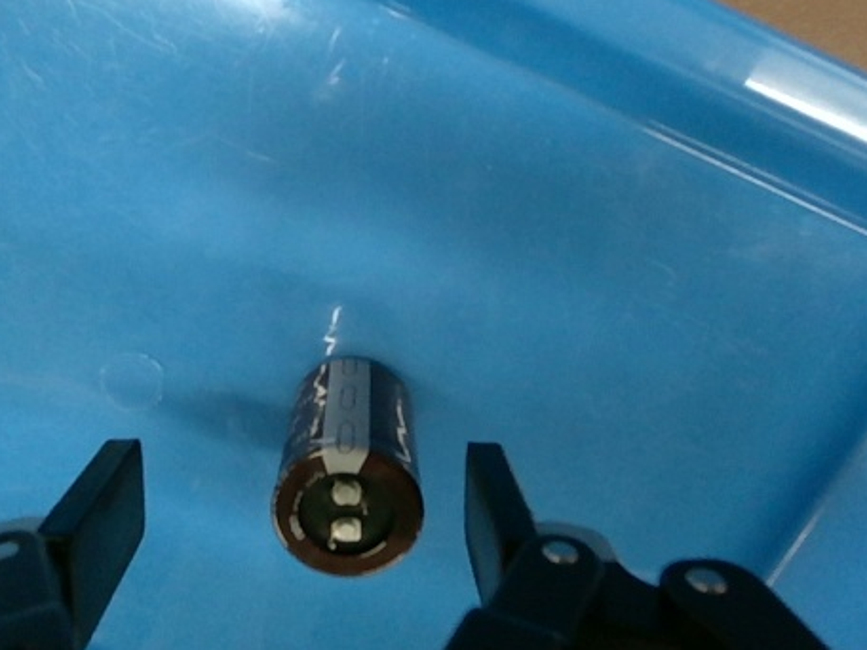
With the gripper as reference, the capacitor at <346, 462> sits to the right.
